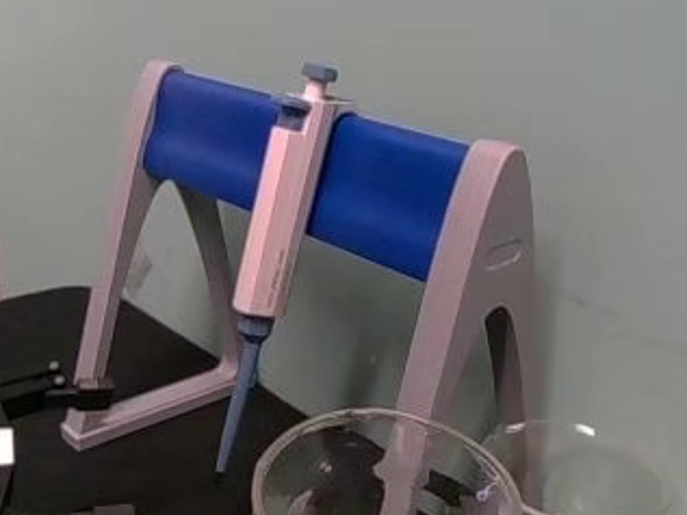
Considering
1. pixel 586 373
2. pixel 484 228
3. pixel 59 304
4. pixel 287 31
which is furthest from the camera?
pixel 59 304

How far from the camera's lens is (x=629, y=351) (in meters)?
0.462

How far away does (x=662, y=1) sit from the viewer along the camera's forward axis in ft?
1.349

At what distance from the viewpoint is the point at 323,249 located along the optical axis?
0.633m

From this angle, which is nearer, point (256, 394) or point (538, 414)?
point (538, 414)

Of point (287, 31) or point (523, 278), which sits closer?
point (523, 278)

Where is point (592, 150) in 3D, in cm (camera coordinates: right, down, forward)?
(13.2, -5.7, 45.5)

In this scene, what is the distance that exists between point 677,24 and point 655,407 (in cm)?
19.9

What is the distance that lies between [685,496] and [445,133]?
248 mm

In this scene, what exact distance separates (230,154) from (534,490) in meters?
0.263

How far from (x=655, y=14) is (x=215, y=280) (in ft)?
1.252

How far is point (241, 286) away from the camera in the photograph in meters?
0.461

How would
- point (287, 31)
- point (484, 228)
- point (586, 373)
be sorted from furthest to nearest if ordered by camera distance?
1. point (287, 31)
2. point (586, 373)
3. point (484, 228)

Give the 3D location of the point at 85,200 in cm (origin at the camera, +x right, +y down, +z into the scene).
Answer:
(-27.4, -6.1, 90.5)

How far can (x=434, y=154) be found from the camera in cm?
41.6

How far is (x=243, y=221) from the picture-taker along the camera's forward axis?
0.676 metres

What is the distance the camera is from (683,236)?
0.427 metres

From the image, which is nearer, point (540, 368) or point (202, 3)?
point (540, 368)

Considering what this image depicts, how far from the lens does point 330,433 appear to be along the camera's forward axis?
0.165 m

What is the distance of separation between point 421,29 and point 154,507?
1.150 ft

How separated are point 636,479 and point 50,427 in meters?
0.420

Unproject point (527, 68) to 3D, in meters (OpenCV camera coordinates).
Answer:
(0.102, -0.105, 0.474)

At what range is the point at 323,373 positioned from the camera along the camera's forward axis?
66.1cm
